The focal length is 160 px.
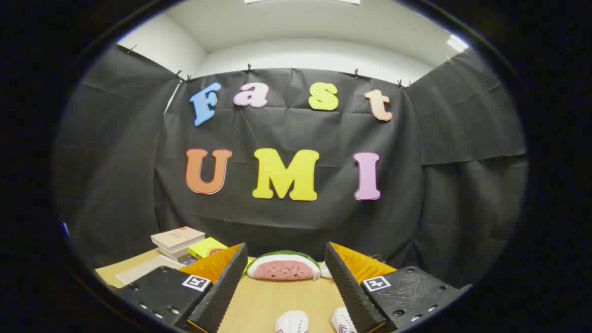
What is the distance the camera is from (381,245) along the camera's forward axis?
31.24 inches

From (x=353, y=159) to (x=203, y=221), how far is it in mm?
1031

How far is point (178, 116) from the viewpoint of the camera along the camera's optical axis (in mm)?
927

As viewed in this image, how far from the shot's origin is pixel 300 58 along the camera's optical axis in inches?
40.90

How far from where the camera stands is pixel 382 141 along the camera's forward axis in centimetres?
90.8

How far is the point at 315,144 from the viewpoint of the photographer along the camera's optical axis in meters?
0.93

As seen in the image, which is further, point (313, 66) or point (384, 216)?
point (313, 66)

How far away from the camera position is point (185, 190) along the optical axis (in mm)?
865

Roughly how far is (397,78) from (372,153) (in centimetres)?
97.6

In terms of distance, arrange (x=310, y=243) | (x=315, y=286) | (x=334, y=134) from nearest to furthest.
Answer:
(x=315, y=286) → (x=310, y=243) → (x=334, y=134)

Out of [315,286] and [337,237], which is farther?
[337,237]

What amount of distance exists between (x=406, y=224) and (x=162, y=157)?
1772 mm

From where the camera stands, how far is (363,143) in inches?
36.42

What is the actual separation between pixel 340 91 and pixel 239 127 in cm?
75.2

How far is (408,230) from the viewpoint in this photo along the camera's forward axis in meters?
0.78

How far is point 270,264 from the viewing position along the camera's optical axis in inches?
19.78

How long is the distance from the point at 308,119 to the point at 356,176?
1.603 ft

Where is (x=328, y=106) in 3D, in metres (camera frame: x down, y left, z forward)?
(-0.456, -0.215, 0.968)

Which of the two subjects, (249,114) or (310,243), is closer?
(310,243)

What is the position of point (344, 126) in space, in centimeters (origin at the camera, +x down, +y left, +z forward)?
(-29.1, -30.6, 94.9)

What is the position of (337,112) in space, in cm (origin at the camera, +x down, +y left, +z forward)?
(-40.8, -27.2, 96.5)

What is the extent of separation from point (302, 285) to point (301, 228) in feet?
1.30

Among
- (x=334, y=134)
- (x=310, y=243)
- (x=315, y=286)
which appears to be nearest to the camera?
(x=315, y=286)
